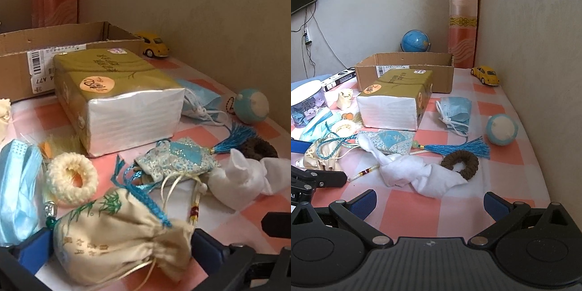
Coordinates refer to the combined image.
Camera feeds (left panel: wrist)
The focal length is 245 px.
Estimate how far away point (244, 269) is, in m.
0.074
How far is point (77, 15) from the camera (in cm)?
78.1
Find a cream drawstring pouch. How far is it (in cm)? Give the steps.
Pixel: (115, 235)
Edge pixels: (52, 237), (193, 228)
Apparent size = √((193 − 52)² + (237 − 228)²) = 141 px
Real size ≈ 7.8 cm
Distance from the camera = focal length × real size / apparent size = 245 × 7.8 / 141 = 13.6 cm
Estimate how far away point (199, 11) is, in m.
0.362
